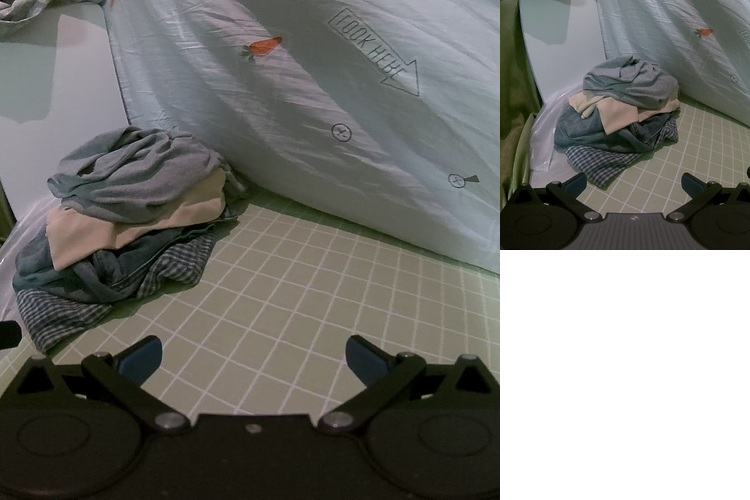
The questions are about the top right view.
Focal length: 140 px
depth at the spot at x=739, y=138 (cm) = 36.7
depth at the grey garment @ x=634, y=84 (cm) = 37.6
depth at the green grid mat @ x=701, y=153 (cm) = 33.1
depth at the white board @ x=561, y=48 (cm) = 46.2
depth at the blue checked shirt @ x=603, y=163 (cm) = 30.4
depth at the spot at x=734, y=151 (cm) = 32.3
